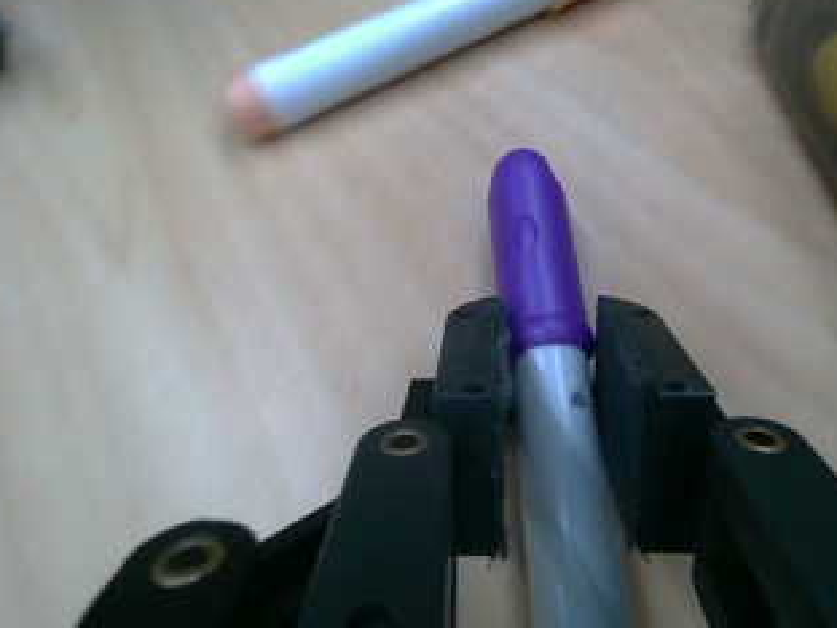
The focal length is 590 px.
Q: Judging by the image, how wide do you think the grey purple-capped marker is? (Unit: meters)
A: around 0.013 m
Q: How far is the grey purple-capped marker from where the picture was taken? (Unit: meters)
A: around 0.095 m
